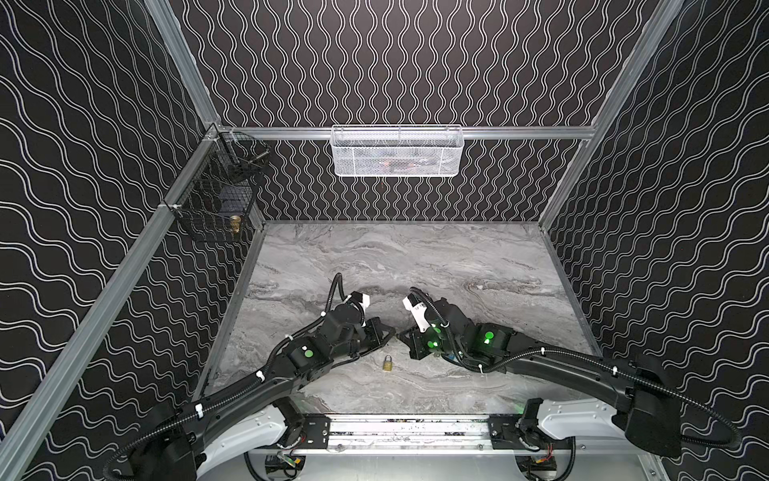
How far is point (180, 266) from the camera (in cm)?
79.7
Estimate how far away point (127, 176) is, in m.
0.621
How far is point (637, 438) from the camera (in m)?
0.444
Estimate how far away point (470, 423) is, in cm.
78.5
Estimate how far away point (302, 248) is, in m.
1.136
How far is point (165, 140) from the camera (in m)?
0.733
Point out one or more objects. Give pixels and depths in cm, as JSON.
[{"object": "red item in white basket", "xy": [387, 162], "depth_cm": 97.3}, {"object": "aluminium base rail", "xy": [370, 435], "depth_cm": 76.8}, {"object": "brass object in black basket", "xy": [235, 219], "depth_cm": 82.4}]
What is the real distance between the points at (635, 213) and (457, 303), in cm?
54.5
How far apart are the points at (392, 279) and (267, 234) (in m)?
0.540
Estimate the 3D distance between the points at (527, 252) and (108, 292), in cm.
121.1
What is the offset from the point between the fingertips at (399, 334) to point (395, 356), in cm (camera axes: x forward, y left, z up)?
11.7, 0.7, -9.7
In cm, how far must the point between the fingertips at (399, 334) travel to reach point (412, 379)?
17.4
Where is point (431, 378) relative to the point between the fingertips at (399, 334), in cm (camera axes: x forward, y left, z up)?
8.3, -9.5, -14.7
